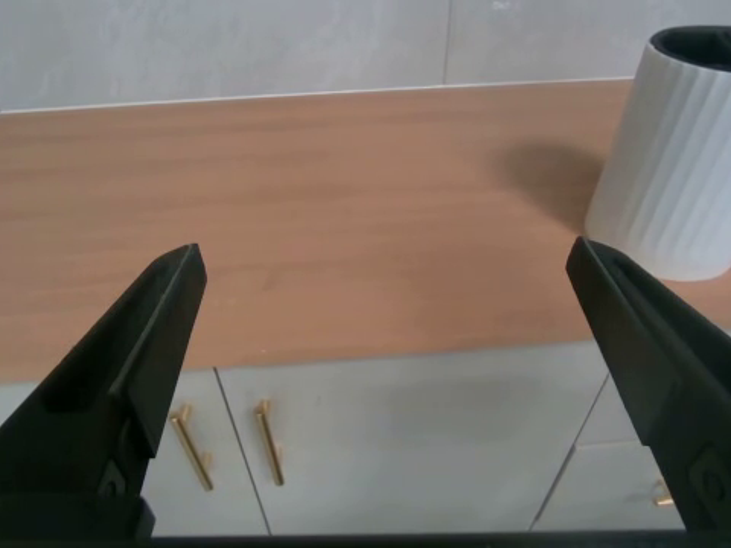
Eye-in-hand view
1. Straight-line distance, point 73,160 to the holder seen at 696,152 (m)?
~0.740 m.
2. Farther one, the holder seen at 696,152 or point 186,460?
Point 186,460.
3. So how far away from us is point 376,340 in this picture (m)?
~0.425 m.
4. As seen in the photo, which lies farther from the camera: point 605,404 or point 188,84?
Point 188,84.
5. Under 0.4 m from the camera, point 617,34?
Nope.
6. In this picture, how far from the camera is point 264,437 (m)?
~0.487 m.
7. How far away from the viewer does point 73,160 sit (m)?
~0.682 m.
